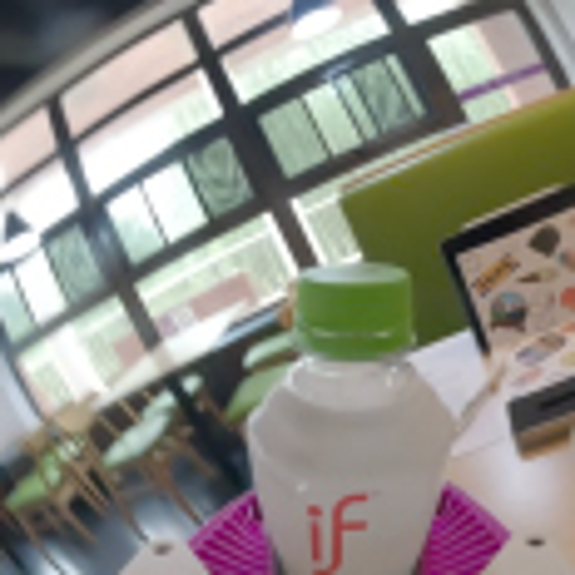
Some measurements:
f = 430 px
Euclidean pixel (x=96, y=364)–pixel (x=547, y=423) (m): 3.8
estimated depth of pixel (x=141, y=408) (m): 3.1
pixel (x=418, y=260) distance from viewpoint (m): 1.1
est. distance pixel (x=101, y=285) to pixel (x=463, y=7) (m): 3.5
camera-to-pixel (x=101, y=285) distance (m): 3.3
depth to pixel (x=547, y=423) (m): 0.3
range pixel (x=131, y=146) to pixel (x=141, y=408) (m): 2.0
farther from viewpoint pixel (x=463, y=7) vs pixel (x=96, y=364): pixel (x=96, y=364)
